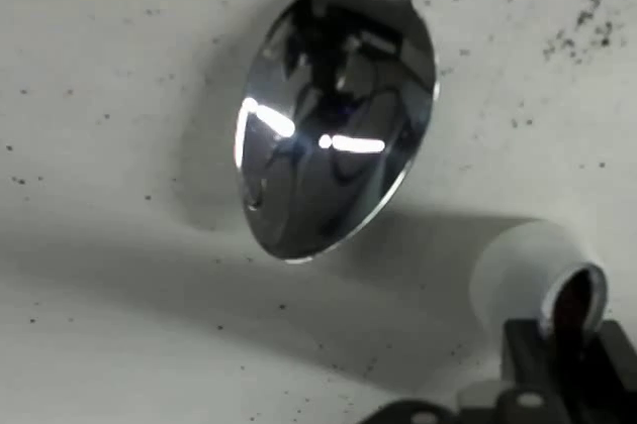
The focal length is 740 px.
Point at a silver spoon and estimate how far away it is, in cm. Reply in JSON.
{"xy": [340, 116], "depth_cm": 15.2}
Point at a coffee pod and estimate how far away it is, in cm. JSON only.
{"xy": [513, 278], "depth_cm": 17.9}
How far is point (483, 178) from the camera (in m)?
0.191
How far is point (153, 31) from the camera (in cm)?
17.3
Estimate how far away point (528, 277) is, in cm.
17.1
